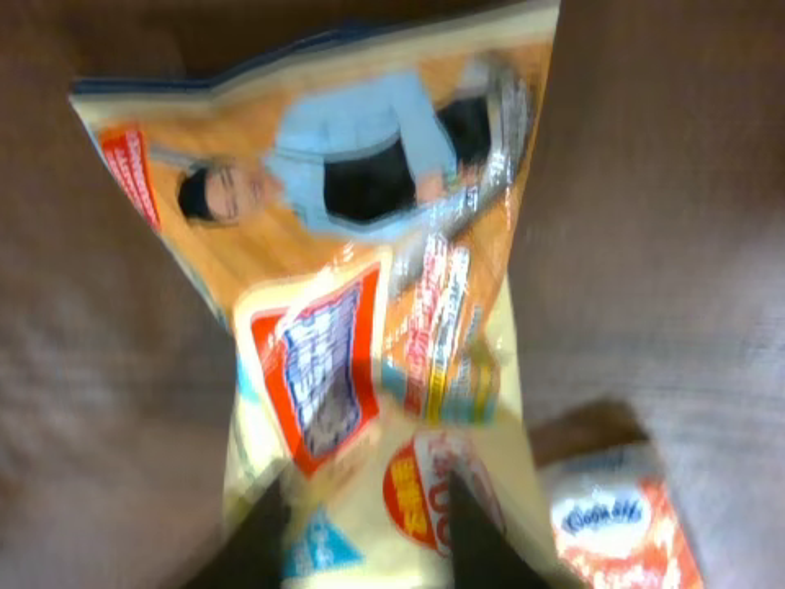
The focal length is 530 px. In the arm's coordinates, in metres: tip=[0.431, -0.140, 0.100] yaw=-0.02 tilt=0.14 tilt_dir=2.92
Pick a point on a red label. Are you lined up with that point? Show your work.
Red label: pixel (125, 149)
Going straight down, the gripper lands at: (404, 298)
Gap right in the picture ≈ -0.078 m
Gap up in the picture ≈ 0.045 m
Picture right, in the arm's axes = (cos(yaw), sin(yaw)) = (cos(-0.02), sin(-0.02)) = (1.000, -0.020)
Picture up, in the arm's axes = (-sin(yaw), cos(yaw)) = (0.020, 1.000)
Move = gap right × picture right + gap up × picture up = -0.078 × (1.000, -0.020) + 0.045 × (0.020, 1.000) = (-0.077, 0.047) m
Goal = tip + move = (0.431, -0.140) + (-0.077, 0.047) = (0.354, -0.093) m
Distance to move = √((-0.077)² + 0.047²) = 0.090 m
Lined up (within 0.02 m)? 0.090 ≥ 0.02, so no
